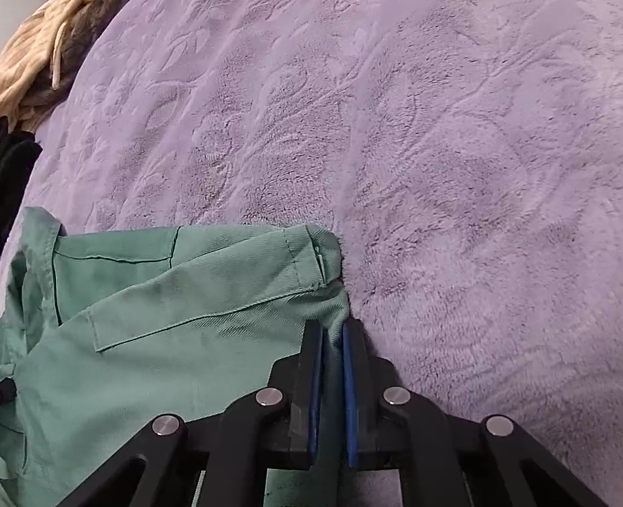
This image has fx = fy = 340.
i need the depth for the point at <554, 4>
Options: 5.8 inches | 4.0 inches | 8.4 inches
4.0 inches

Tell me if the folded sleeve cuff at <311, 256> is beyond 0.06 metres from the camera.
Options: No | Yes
Yes

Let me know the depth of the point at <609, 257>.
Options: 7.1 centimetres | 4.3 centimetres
7.1 centimetres

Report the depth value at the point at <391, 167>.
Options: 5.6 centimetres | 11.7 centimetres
11.7 centimetres

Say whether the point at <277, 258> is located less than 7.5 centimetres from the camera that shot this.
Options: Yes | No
No

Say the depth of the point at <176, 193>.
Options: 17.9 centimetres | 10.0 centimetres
17.9 centimetres

